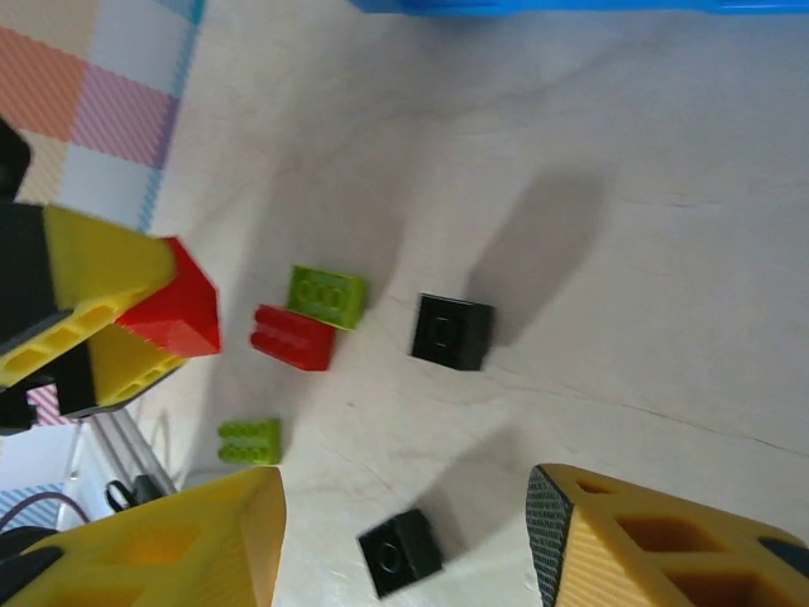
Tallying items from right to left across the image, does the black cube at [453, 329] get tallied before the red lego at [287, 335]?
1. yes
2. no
1.
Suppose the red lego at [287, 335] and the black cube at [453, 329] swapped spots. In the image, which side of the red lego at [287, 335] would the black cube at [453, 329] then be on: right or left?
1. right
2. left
2.
